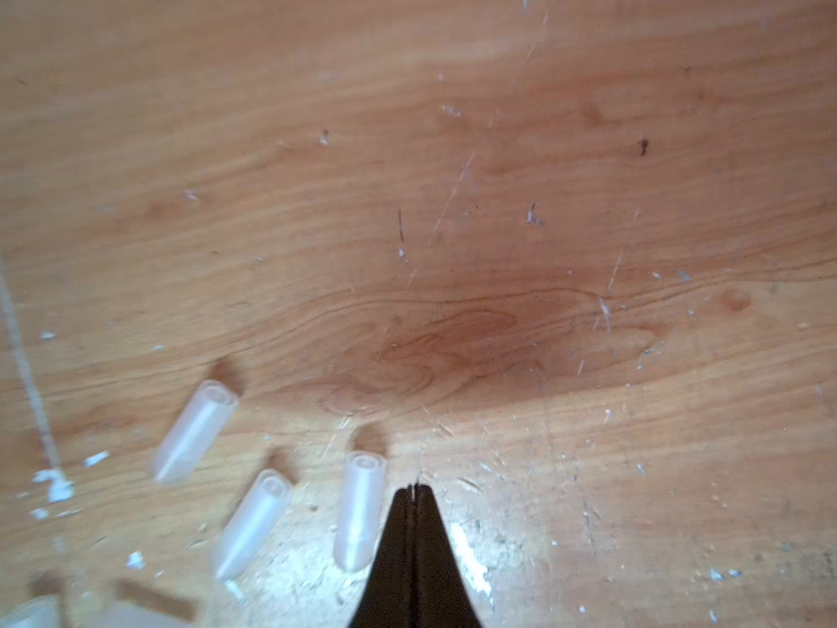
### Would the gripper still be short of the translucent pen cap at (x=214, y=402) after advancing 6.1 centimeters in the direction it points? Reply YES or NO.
NO

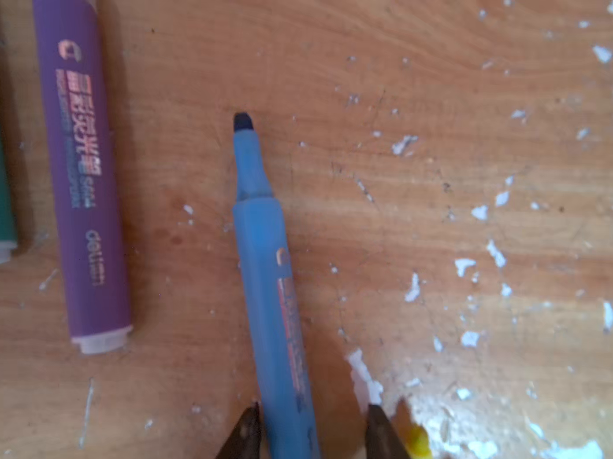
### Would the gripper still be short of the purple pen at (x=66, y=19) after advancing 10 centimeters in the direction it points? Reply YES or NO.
NO

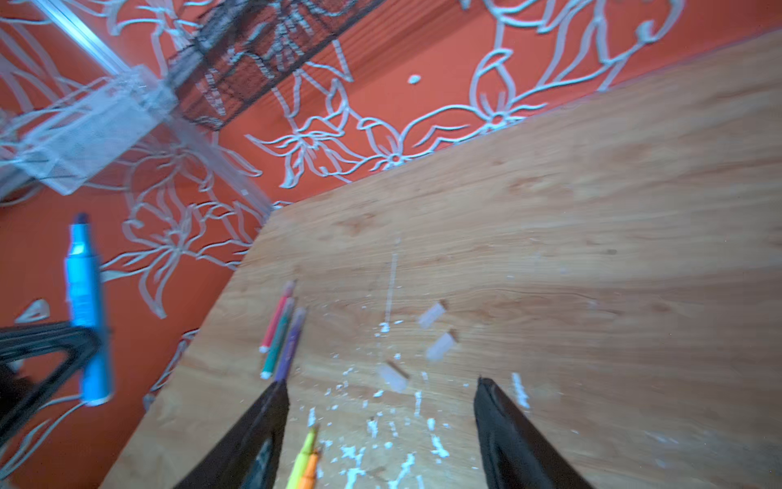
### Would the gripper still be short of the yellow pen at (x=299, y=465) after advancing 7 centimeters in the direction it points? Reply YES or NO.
YES

